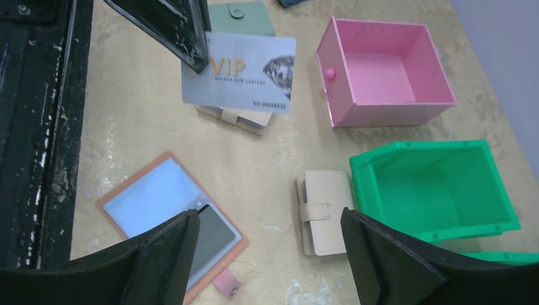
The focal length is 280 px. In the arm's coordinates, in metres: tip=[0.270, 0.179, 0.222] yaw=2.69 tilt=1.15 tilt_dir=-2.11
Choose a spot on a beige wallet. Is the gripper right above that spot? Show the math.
Beige wallet: pixel (324, 193)
Where the gripper would land: (237, 253)
Offset right in the image ≈ 0.104 m
Offset up in the image ≈ 0.070 m
Image right, in the arm's axes = (cos(yaw), sin(yaw)) = (cos(2.69), sin(2.69)) = (-0.900, 0.436)
Image up, in the arm's axes = (-sin(yaw), cos(yaw)) = (-0.436, -0.900)
Move = offset right × image right + offset up × image up = 0.104 × (-0.900, 0.436) + 0.070 × (-0.436, -0.900) = (-0.124, -0.018) m
Target = tip + move = (0.270, 0.179) + (-0.124, -0.018) = (0.146, 0.161) m
Length of the move = √((-0.124)² + (-0.018)²) = 0.125 m
Lined up (within 0.02 m)? 0.125 ≥ 0.02, so no
